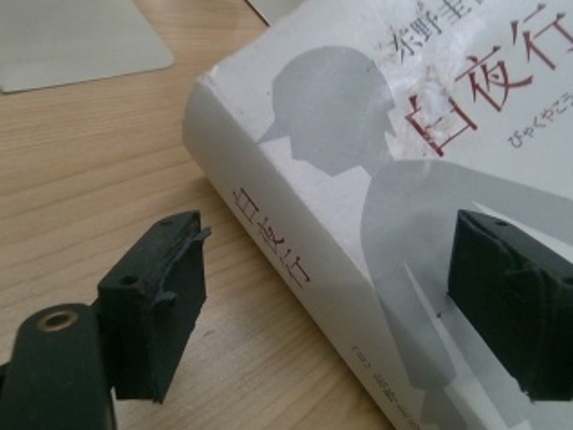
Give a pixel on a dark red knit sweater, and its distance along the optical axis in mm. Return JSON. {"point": null, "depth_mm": null}
